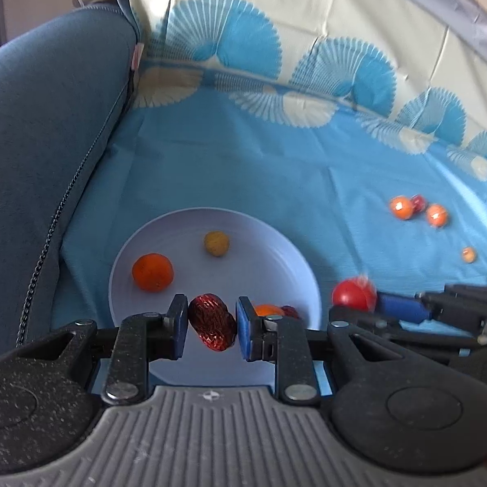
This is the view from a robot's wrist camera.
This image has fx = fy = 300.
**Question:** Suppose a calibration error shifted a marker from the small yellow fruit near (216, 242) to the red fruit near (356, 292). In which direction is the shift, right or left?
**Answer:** Right.

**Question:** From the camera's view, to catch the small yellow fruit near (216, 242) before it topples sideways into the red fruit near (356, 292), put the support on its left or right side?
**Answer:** Right.

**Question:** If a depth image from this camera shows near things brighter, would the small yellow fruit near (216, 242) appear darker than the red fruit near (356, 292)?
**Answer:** Yes.

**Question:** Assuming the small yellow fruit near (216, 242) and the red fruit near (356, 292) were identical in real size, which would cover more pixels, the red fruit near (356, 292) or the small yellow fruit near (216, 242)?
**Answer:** The red fruit.

